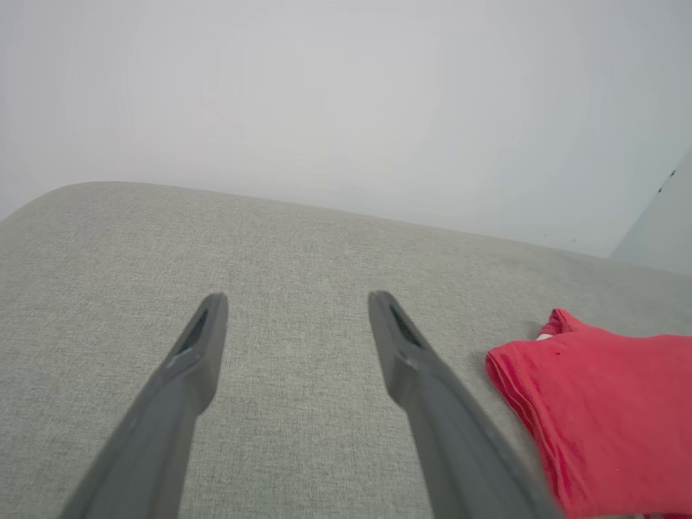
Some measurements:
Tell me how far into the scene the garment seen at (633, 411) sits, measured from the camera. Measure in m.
approx. 0.243 meters
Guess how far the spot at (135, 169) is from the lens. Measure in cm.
approx. 56.0 centimeters
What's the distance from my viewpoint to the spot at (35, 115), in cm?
approx. 48.9 centimeters
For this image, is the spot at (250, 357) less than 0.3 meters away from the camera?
yes
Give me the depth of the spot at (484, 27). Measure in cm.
approx. 53.0 centimeters
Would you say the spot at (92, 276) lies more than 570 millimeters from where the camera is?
no
